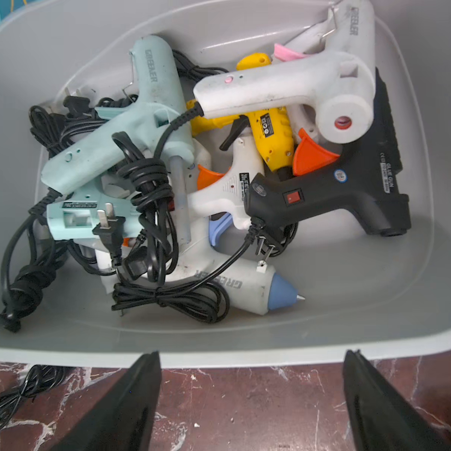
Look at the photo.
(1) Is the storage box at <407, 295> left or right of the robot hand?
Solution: Right, that's it.
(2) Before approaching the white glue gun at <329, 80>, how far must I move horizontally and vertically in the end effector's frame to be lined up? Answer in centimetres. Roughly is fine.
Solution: It's 6 cm to the right and 9 cm up.
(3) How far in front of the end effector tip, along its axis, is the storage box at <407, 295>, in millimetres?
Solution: The storage box at <407, 295>: 100 mm.
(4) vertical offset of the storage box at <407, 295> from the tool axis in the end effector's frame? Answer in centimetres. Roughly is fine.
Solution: The up/down offset of the storage box at <407, 295> from the tool axis, in the gripper's own frame, is 6 cm down.
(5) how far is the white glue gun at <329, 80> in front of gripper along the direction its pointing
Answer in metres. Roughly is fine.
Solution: Around 0.15 m to go.
